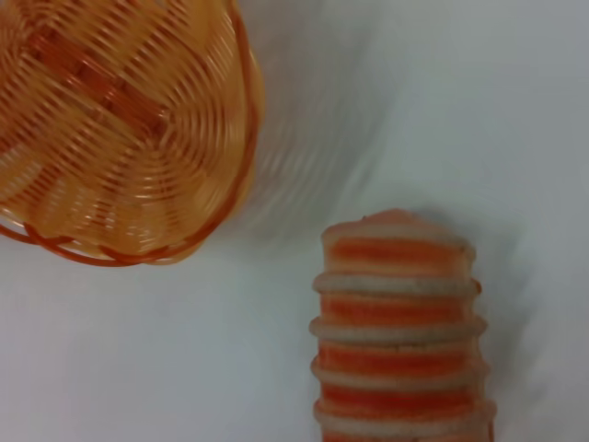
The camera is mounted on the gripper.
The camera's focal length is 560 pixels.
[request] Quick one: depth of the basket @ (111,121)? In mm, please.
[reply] 229 mm
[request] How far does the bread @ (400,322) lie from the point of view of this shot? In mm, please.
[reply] 180 mm
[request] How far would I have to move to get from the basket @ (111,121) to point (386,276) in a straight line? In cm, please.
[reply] 12.9 cm
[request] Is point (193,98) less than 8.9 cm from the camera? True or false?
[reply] false
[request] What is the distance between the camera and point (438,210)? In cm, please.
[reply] 21.4 cm
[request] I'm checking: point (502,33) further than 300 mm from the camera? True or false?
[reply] false
